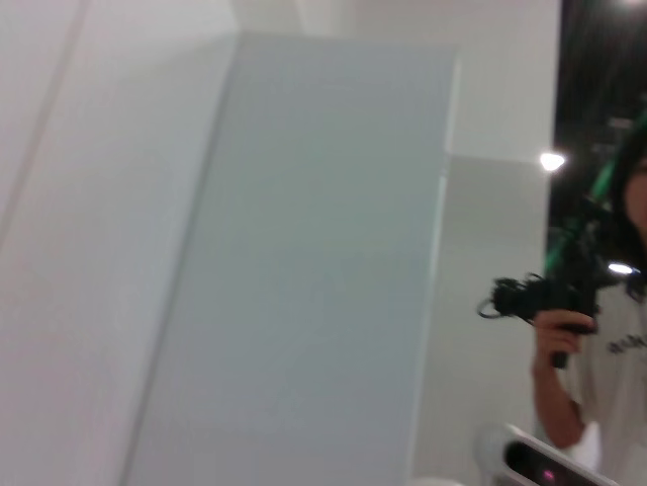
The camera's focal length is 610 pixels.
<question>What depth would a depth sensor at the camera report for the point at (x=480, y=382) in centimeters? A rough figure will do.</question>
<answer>163</answer>
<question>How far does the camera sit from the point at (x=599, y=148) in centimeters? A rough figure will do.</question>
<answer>378</answer>
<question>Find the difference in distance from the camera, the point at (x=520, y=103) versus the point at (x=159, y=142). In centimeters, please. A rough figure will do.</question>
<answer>110</answer>
